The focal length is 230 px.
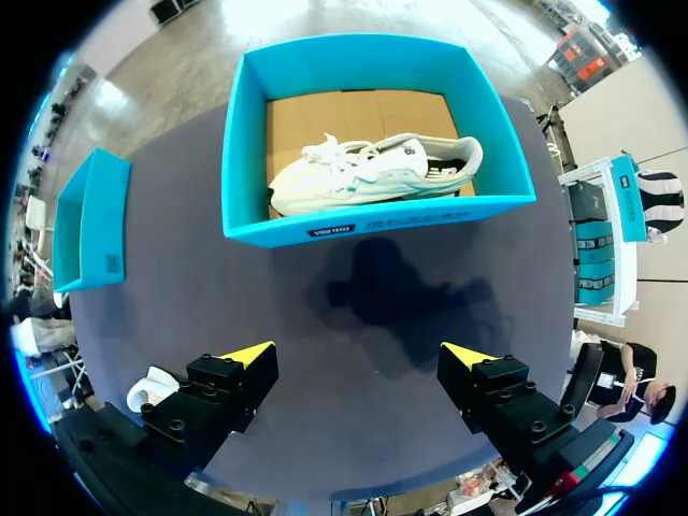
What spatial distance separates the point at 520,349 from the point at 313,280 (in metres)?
0.441

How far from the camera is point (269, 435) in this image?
12.94 inches

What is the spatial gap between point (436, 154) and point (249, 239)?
0.280 meters

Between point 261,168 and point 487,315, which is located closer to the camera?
point 261,168

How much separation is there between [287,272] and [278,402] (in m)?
0.237

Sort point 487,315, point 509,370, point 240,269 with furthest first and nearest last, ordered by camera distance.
point 487,315, point 240,269, point 509,370

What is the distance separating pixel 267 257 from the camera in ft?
1.098

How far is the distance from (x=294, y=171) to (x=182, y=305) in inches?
12.55

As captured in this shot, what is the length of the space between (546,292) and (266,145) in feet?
2.079

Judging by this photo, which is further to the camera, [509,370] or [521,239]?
[521,239]

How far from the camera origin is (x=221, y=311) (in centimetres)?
32.8

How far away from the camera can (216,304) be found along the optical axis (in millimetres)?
328

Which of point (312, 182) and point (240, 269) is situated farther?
point (240, 269)

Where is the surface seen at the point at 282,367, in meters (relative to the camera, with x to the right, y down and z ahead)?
(-0.128, 0.171, 0.334)

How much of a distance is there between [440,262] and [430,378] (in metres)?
0.205

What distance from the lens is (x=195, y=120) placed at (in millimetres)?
323

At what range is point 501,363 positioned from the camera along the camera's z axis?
0.248 ft

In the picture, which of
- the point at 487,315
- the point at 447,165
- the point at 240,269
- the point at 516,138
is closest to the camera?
the point at 516,138

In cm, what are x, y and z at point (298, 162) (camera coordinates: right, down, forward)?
(-8.2, -13.7, 27.7)

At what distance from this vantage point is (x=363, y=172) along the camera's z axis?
239 mm

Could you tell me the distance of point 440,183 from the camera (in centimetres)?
25.9

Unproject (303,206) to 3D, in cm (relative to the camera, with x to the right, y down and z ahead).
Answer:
(-6.9, -7.2, 27.2)

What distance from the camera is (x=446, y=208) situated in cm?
22.3
